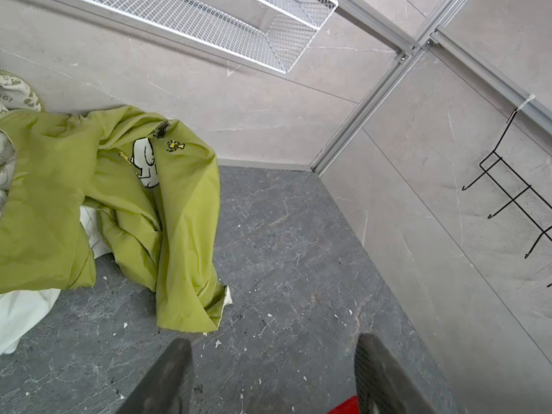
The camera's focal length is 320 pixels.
if the hand moves 0.1 m straight ahead, does it still fall short of the large olive-green cloth at pixel [77, 166]
A) Yes
B) No
A
Does reaching the large olive-green cloth at pixel [77, 166] mean moving the hand left or right?
A) left
B) right
A
